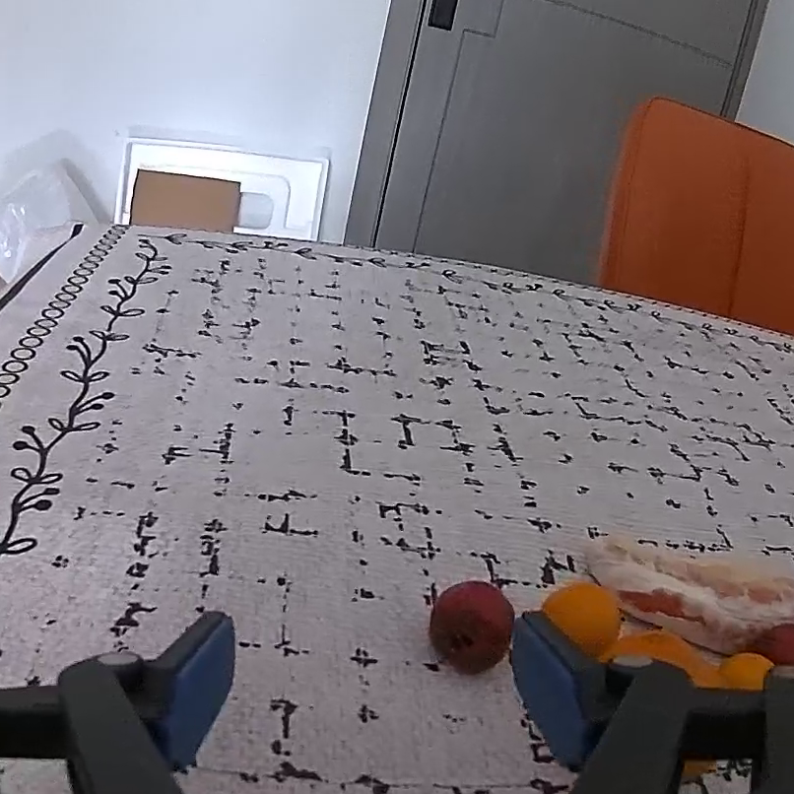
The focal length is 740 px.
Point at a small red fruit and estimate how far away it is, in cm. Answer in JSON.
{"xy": [470, 620], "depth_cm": 19.0}
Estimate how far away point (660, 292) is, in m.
0.70
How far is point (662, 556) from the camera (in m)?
0.23
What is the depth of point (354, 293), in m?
0.40
